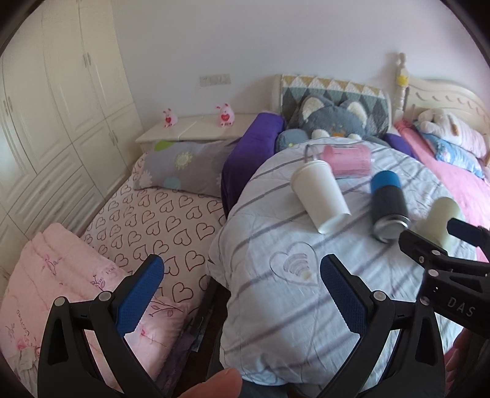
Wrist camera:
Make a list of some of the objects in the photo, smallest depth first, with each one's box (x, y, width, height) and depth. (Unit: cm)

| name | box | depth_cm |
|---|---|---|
| blue and black can | [371, 171, 40, 72] | 19.8 |
| white paper cup | [290, 160, 61, 74] | 25.2 |
| purple cushion | [221, 113, 64, 104] | 73.7 |
| gray plush toy | [299, 95, 69, 44] | 83.6 |
| gray floral pillow | [134, 140, 104, 57] | 98.8 |
| pink pig figurine | [217, 103, 18, 24] | 115.6 |
| pink pig figurine | [163, 108, 15, 19] | 136.0 |

